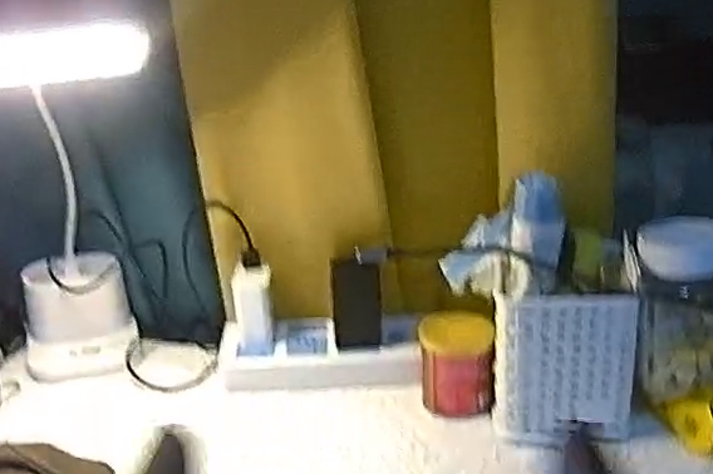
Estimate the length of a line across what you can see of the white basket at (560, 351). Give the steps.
Actual span ≈ 9.6 cm
Opposite edges: (495, 369), (634, 369)
Span in the image = 634 - 495 = 139 px
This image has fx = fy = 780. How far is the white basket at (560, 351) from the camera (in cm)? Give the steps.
Distance from the camera = focal length * actual span / span in the image = 780 * 9.6 / 139 = 53.9 cm
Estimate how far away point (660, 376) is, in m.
0.504
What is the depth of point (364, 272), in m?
0.592
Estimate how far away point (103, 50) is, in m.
0.478
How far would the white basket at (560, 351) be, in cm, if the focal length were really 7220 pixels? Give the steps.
Distance from the camera = focal length * actual span / span in the image = 7220 * 9.6 / 139 = 498.6 cm
